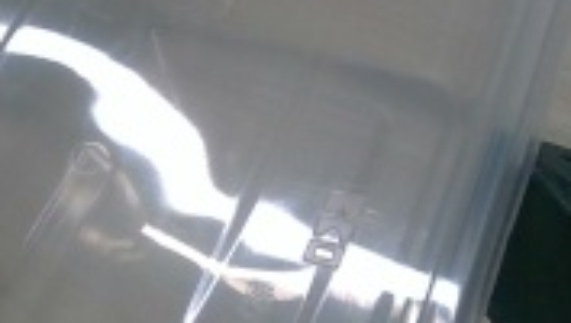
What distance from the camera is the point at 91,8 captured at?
7.52 inches

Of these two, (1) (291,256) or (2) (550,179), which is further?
(1) (291,256)

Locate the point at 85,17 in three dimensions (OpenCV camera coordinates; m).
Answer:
(-0.056, -0.041, 0.190)

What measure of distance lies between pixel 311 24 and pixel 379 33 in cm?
1.7

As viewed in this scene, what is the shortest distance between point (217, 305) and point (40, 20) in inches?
3.80

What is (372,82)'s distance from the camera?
0.17 meters

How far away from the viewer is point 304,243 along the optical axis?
15.4 cm

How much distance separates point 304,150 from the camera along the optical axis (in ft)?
0.55

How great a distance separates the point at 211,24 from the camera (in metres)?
0.19

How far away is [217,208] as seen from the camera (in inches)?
6.42

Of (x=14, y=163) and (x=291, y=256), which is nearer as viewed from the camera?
(x=291, y=256)

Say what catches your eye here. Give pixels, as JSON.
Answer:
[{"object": "clear plastic container", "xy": [201, 104]}]

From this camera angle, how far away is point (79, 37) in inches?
7.37

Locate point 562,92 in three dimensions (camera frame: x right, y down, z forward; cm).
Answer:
(6.1, -1.6, 17.1)

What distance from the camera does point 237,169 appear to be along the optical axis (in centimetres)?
16.6

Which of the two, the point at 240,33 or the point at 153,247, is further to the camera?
the point at 240,33

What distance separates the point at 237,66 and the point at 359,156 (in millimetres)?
39
